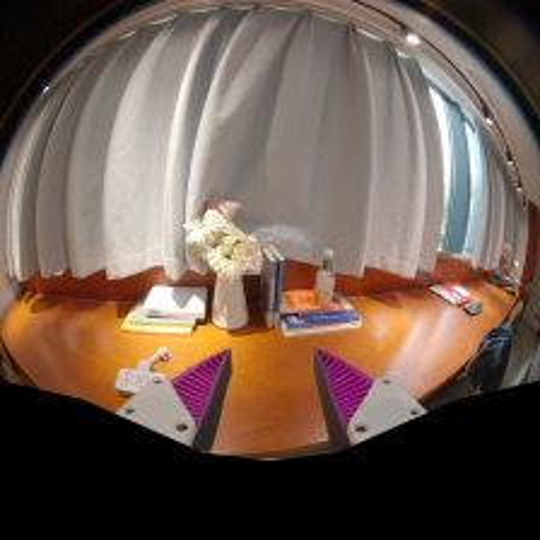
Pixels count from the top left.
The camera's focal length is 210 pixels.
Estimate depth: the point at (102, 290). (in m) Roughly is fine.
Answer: 0.72 m
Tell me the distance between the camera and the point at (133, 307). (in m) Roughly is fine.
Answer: 0.73 m
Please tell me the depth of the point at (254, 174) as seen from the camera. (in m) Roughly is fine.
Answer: 0.67 m
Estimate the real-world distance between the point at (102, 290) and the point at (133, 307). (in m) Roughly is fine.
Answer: 0.21 m
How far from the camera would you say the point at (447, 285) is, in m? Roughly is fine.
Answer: 1.03 m
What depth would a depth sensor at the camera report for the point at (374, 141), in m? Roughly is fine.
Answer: 0.56 m
